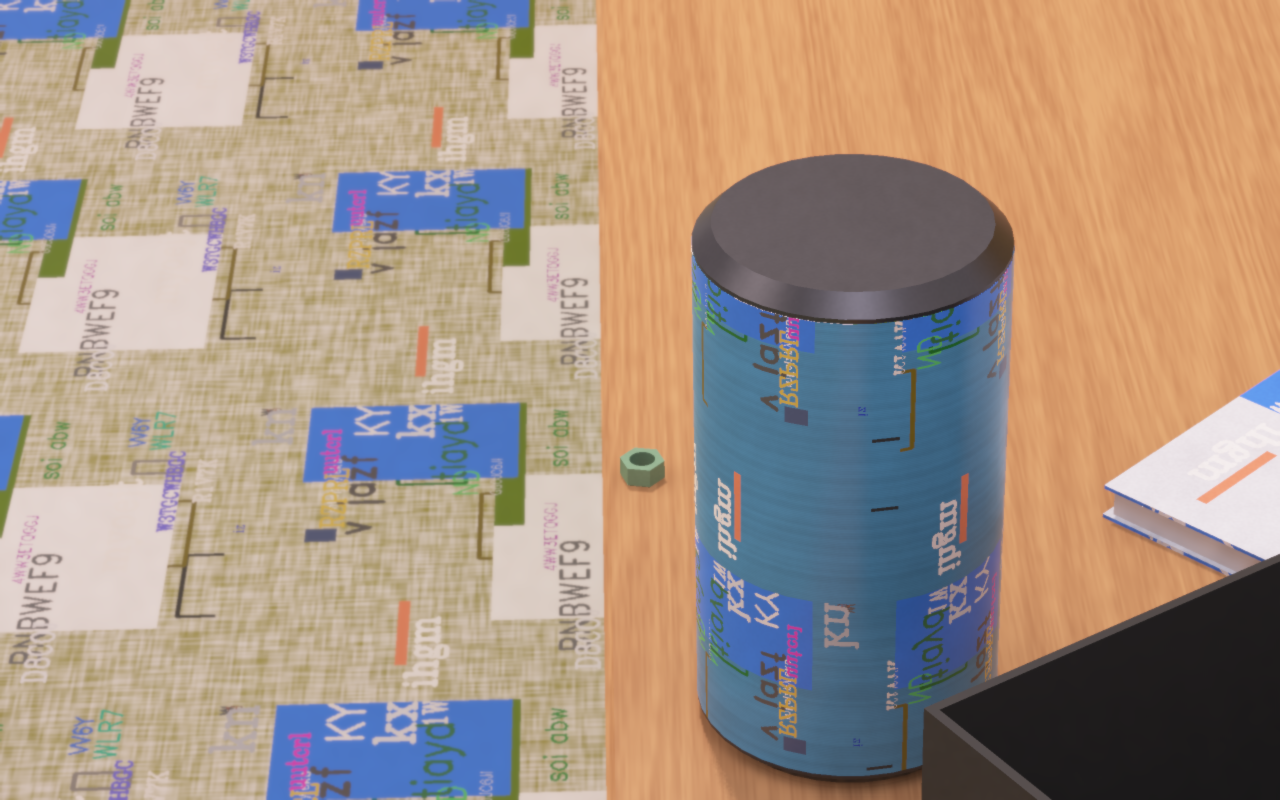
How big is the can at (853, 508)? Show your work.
True size: about 13.4 cm
Endpoints: (853, 154), (853, 782)
Size in pixels = 782 - 154 = 628 px
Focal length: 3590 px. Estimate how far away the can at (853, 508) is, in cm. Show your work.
Distance from the camera = focal length * true size / size in pixels = 3590 * 13.4 / 628 = 76.6 cm
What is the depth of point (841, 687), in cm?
75.4
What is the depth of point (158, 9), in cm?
300.2
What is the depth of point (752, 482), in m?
0.736
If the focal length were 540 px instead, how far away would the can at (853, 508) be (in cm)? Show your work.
Distance from the camera = focal length * true size / size in pixels = 540 * 13.4 / 628 = 11.5 cm
